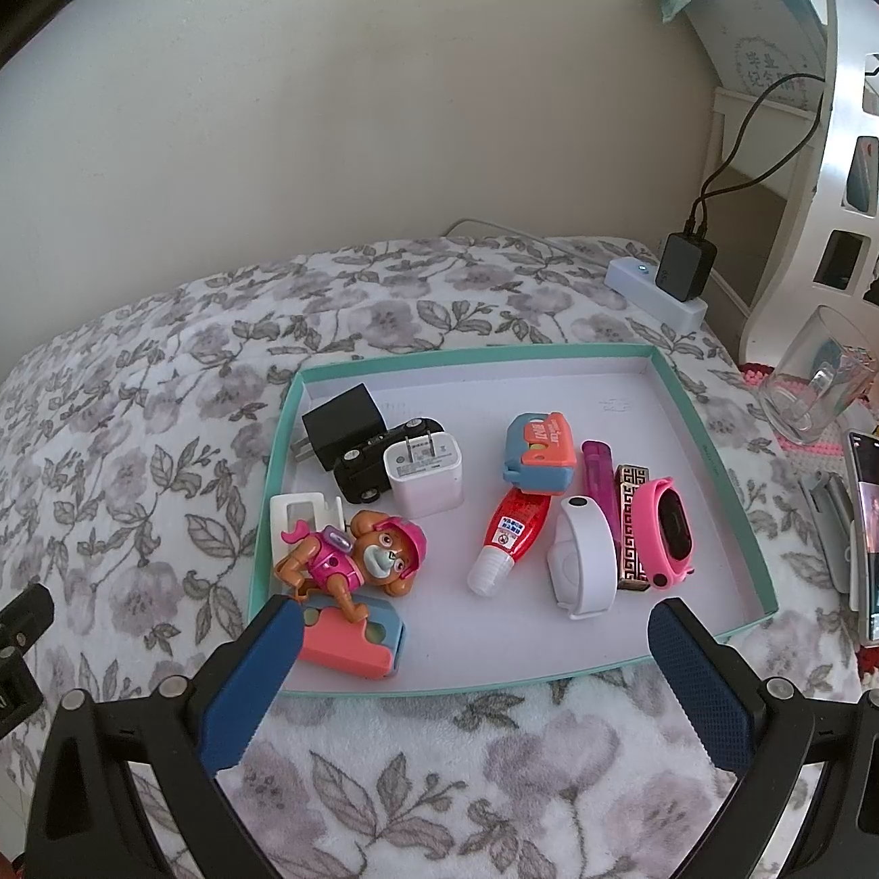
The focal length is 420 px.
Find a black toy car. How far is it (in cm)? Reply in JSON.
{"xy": [362, 477], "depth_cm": 24.9}
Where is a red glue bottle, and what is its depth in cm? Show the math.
Position in the image: (519, 517)
Endpoints: (477, 593), (532, 494)
Size in the image = sqrt((532 - 477)^2 + (593 - 494)^2) = 113 px
Physical size: about 6.6 cm
Depth = focal length * physical size / size in the image = 420 * 6.6 / 113 = 24.5 cm
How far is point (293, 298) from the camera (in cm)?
41.9
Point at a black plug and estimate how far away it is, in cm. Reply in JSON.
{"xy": [688, 257], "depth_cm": 32.2}
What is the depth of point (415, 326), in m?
0.374
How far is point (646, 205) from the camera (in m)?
0.483
